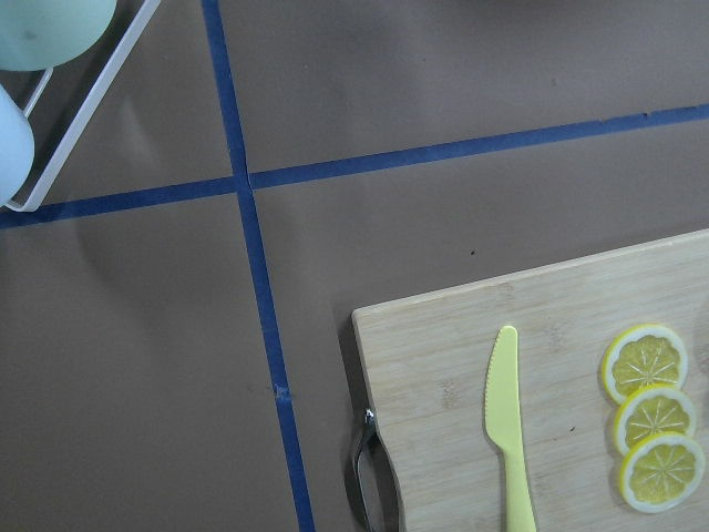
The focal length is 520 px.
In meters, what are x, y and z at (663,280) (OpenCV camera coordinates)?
(0.200, 0.008, 0.334)

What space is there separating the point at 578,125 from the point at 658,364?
16.5 cm

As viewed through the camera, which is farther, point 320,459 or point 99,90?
point 320,459

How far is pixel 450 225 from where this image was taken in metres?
0.331

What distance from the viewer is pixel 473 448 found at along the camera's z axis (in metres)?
0.331

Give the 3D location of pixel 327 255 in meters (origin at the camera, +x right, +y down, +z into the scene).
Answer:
(-0.017, -0.009, 0.325)

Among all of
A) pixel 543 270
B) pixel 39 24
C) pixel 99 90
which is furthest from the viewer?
pixel 543 270

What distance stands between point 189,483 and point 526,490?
21.6 cm

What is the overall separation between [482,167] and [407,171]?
4.9cm

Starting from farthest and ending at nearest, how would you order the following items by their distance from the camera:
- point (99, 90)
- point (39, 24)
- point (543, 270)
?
1. point (543, 270)
2. point (99, 90)
3. point (39, 24)

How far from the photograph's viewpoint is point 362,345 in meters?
0.319

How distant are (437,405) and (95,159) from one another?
25.6 centimetres

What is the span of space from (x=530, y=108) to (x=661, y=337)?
0.566ft

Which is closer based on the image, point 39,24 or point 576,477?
point 39,24

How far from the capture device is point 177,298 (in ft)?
1.038

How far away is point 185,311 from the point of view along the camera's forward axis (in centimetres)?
31.8

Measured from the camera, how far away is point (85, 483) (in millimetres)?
317

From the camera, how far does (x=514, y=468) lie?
333 mm

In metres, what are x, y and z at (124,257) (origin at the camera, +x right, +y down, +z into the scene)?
(-0.139, -0.007, 0.311)

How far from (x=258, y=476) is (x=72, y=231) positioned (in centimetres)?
19.0

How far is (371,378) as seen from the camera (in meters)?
0.320

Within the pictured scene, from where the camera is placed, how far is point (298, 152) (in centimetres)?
31.8

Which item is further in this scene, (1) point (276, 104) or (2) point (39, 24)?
(1) point (276, 104)
